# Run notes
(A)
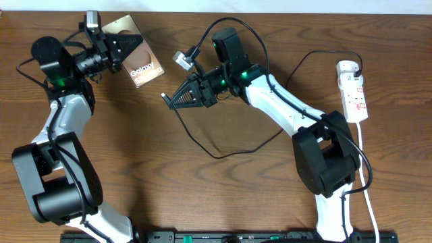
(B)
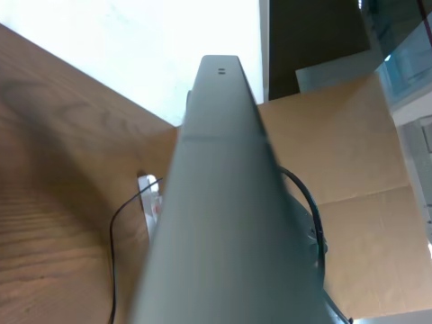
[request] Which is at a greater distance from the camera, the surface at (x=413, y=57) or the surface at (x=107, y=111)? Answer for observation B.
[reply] surface at (x=413, y=57)
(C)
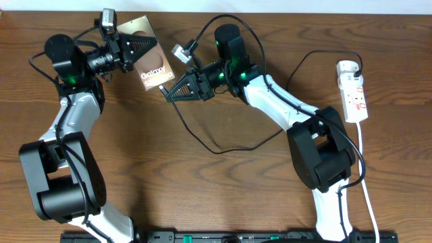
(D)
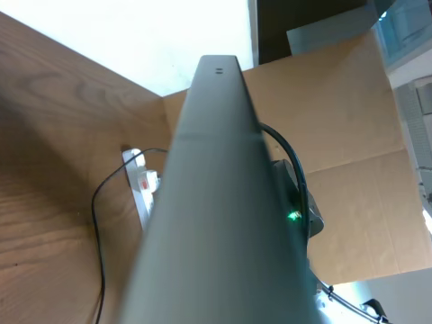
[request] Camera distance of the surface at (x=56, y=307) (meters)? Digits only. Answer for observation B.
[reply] 0.382
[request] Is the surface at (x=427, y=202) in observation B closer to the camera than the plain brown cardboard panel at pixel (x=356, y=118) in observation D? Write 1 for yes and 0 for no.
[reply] 0
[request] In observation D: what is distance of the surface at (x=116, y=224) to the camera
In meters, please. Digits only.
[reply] 0.584
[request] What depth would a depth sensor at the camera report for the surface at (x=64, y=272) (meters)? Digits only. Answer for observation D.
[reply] 0.415
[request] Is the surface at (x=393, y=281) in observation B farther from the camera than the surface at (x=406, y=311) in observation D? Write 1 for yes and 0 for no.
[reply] 0
